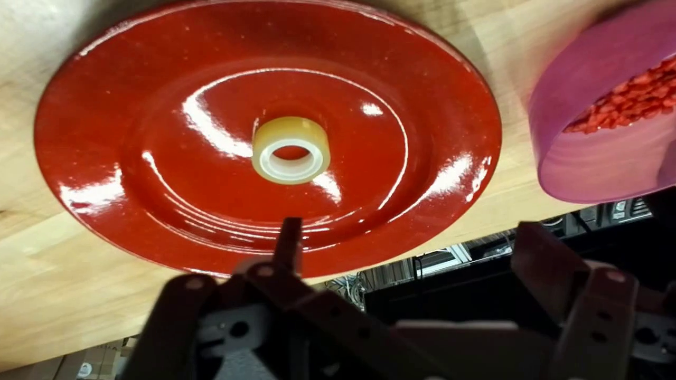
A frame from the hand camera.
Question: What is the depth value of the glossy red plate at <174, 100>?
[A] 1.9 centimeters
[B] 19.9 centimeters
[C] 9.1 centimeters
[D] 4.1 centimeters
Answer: [B] 19.9 centimeters

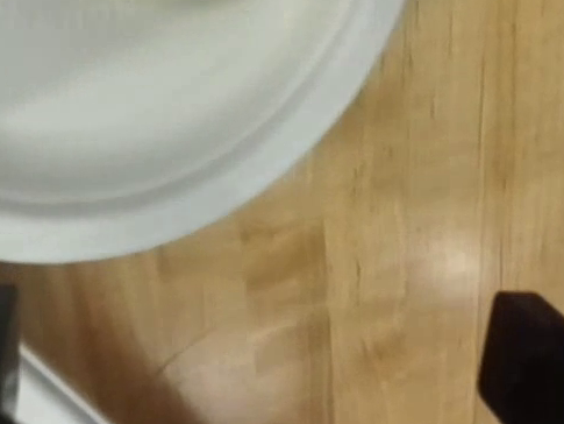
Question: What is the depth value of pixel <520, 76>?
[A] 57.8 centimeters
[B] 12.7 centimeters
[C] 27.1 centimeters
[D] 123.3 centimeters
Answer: [C] 27.1 centimeters

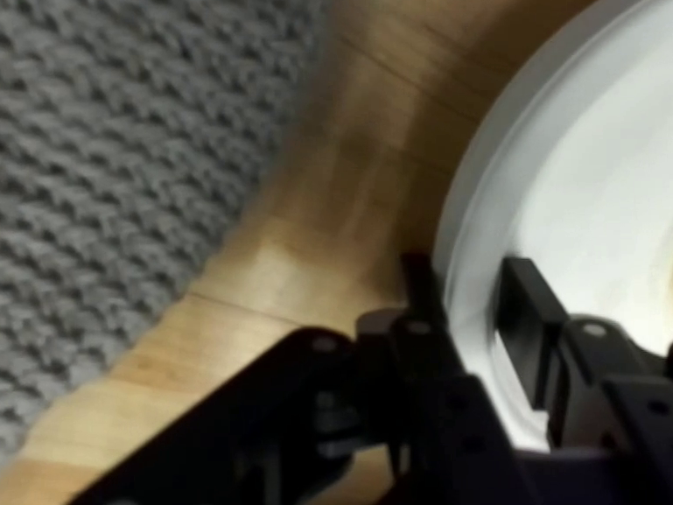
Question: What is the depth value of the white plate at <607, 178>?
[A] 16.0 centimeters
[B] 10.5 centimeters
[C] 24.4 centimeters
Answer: [A] 16.0 centimeters

